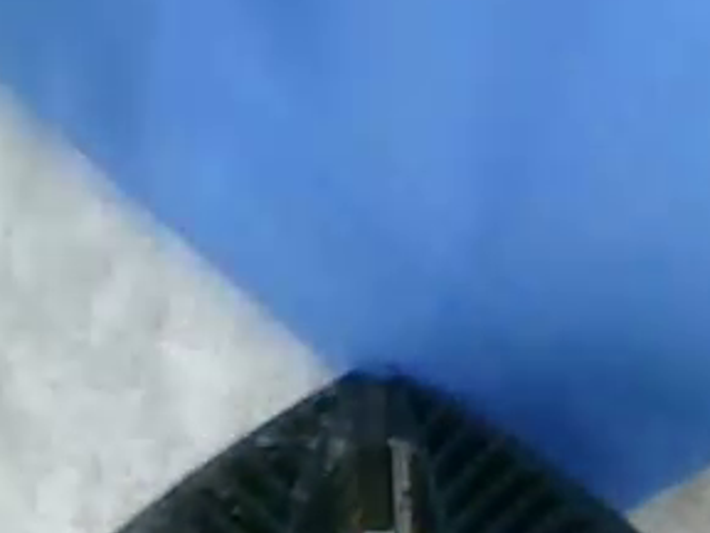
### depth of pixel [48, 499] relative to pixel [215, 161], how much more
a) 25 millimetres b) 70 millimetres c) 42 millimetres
a) 25 millimetres

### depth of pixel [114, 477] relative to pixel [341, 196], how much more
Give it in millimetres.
22 millimetres.

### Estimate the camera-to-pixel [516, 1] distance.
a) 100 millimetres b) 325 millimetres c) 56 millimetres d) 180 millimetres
a) 100 millimetres

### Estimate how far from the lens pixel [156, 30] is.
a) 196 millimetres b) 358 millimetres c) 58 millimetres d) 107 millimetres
d) 107 millimetres

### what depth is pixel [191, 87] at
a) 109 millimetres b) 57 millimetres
a) 109 millimetres

